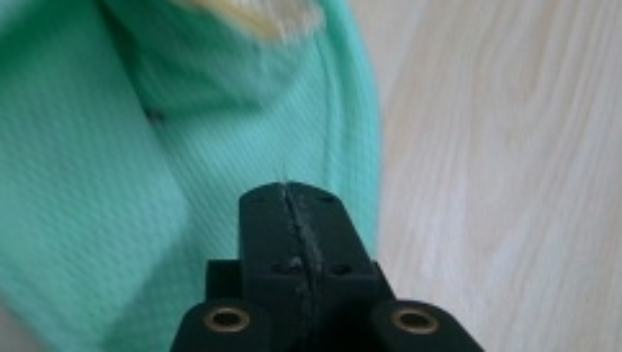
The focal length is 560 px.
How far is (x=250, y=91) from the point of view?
112 mm

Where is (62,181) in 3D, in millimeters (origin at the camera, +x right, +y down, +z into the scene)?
(-43, 1, 91)

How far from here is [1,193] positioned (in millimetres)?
86

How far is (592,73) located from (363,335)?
0.15 metres

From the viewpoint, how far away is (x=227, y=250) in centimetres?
10.7

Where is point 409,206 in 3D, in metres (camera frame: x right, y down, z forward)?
(0.025, 0.008, 0.149)

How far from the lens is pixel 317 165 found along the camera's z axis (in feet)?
0.41

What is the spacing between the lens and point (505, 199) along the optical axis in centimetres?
15.8

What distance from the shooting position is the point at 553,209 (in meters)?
0.16

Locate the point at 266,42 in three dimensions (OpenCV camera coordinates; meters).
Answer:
(-0.009, -0.025, 0.106)

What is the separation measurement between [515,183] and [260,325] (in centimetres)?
11.2

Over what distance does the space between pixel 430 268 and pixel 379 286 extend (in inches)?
2.66

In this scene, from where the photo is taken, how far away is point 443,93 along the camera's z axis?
16.7 cm

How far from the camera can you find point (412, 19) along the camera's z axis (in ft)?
0.58

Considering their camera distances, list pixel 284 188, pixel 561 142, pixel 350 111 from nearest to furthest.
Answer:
pixel 284 188 < pixel 350 111 < pixel 561 142

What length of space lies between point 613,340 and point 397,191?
0.215 ft

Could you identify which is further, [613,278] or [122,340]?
[613,278]

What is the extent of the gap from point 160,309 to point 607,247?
4.91 inches

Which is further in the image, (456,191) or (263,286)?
(456,191)

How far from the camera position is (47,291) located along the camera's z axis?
0.284 feet

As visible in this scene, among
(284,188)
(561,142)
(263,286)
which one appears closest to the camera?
(263,286)

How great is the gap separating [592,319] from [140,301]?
4.60 inches

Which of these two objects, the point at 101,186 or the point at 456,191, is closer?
the point at 101,186
